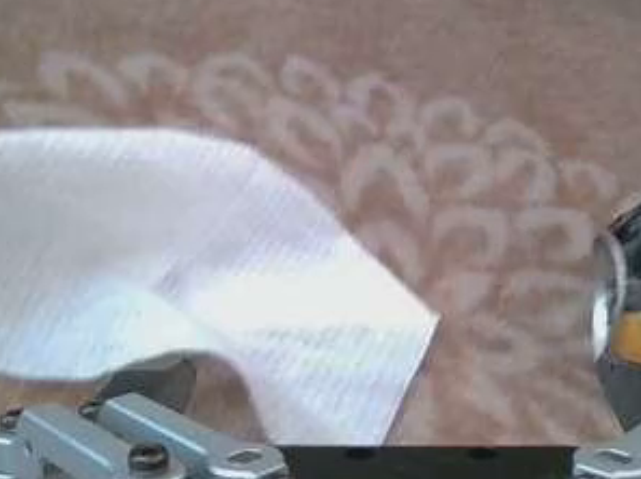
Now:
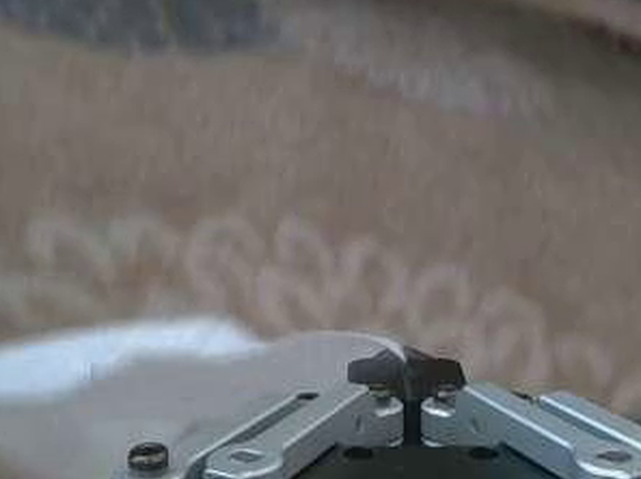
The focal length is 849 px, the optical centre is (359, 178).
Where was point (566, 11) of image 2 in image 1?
out of view
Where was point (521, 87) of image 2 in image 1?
out of view
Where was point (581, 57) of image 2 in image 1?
out of view
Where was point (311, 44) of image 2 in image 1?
out of view
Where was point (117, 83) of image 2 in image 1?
out of view
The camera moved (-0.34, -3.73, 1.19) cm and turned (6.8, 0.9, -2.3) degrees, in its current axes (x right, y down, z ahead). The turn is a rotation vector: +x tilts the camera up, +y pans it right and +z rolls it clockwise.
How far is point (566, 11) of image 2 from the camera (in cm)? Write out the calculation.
Match in image 1: out of view, so can't triangulate
Depth ~ 138.1 cm
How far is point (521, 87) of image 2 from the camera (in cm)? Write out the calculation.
Match in image 1: out of view, so can't triangulate
Depth ~ 89.4 cm
